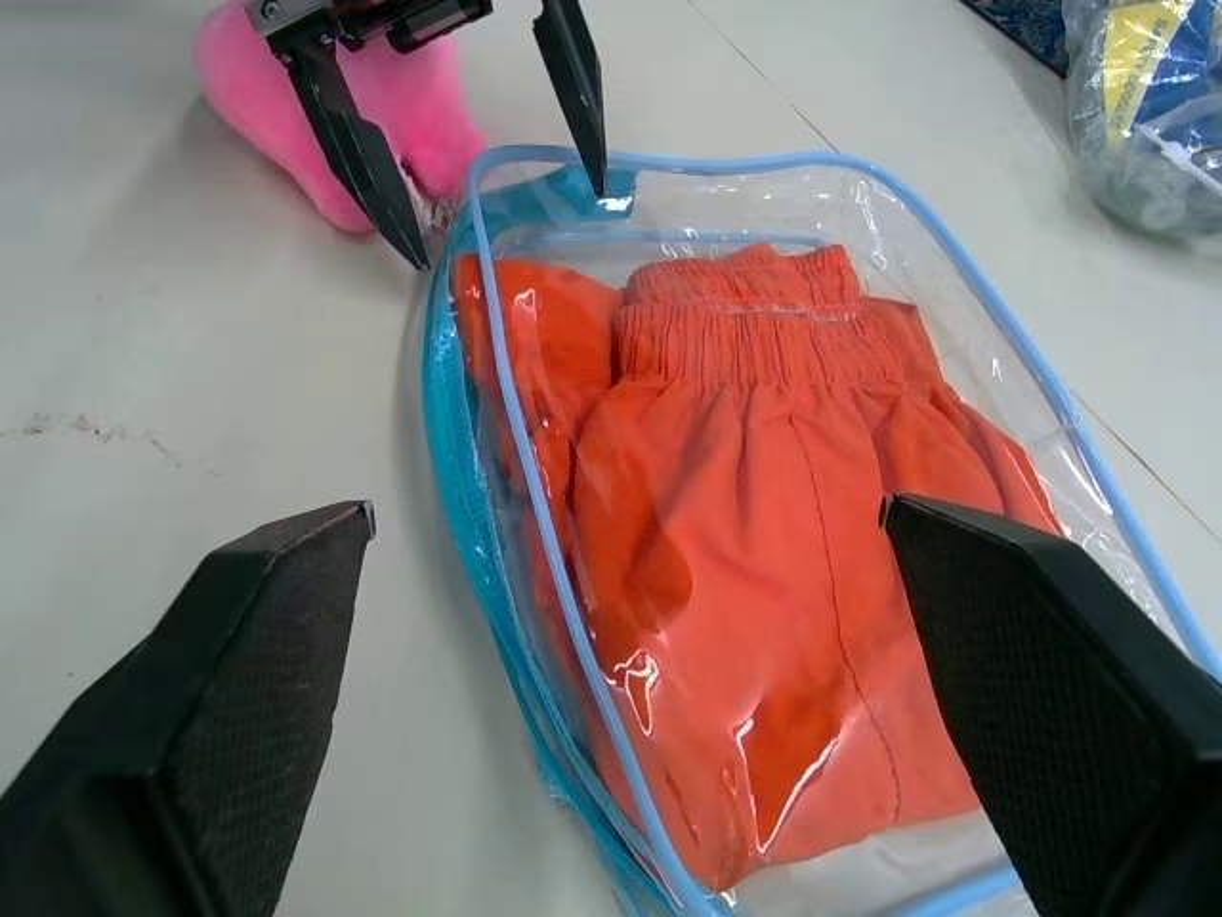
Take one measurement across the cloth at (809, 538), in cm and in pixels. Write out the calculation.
True span ≈ 18.6 cm
Opposite edges: (721, 261), (900, 825)
Apparent span = √((900 − 721)² + (825 − 261)²) = 592 px
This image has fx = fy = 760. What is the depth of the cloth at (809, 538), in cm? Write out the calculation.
Distance = focal length × true span / apparent span = 760 × 18.6 / 592 = 23.9 cm
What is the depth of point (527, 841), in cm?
18.0
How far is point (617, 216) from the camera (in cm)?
29.6
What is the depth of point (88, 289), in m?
0.226
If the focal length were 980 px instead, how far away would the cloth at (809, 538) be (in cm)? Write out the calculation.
Distance = focal length × true span / apparent span = 980 × 18.6 / 592 = 30.8 cm
